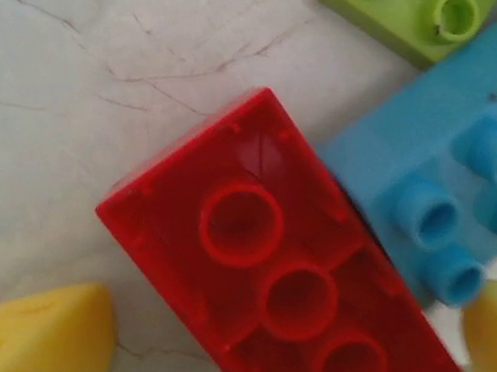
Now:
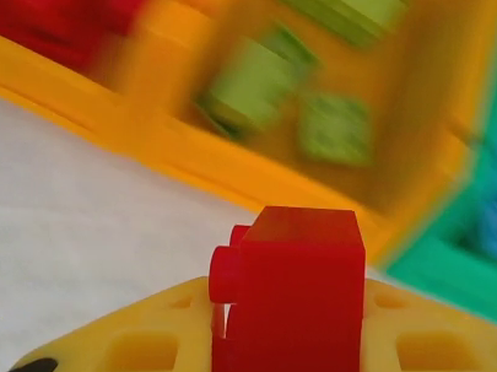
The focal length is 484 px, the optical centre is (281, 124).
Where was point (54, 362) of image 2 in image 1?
on the gripper
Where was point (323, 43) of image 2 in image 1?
out of view
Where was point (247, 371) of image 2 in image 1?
on the gripper
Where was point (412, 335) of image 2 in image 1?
on the gripper
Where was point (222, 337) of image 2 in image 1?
on the gripper
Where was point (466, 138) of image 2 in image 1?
out of view
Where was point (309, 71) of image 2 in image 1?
out of view
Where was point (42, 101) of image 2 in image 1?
out of view
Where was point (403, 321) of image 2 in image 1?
on the gripper
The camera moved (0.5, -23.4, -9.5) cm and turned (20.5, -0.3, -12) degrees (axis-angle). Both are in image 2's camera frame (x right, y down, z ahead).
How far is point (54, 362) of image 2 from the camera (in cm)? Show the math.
In image 1: it moves with the camera, so can't triangulate
Depth by eye ≈ 6.1 cm
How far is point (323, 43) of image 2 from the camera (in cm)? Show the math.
In image 1: out of view, so can't triangulate
Depth by eye ≈ 26.8 cm
